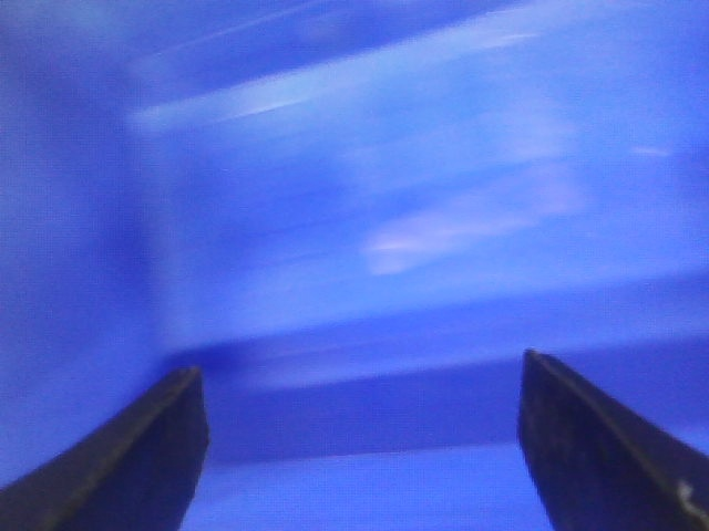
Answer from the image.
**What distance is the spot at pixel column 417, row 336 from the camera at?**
0.333 m.

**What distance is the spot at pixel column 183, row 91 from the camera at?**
0.382 m.

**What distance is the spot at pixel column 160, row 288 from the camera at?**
0.363 m.

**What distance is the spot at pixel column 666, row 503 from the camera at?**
0.066 m.

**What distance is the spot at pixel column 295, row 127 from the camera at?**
0.360 m.

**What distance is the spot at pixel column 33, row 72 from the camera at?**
0.295 m.

